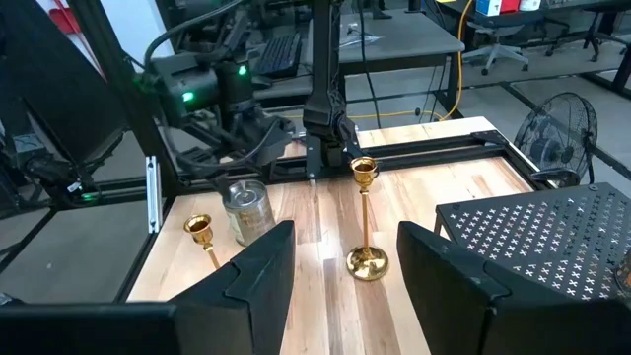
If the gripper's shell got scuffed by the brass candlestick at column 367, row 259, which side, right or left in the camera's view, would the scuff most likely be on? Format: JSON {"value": "right"}
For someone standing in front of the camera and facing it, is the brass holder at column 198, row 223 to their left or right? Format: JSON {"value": "right"}
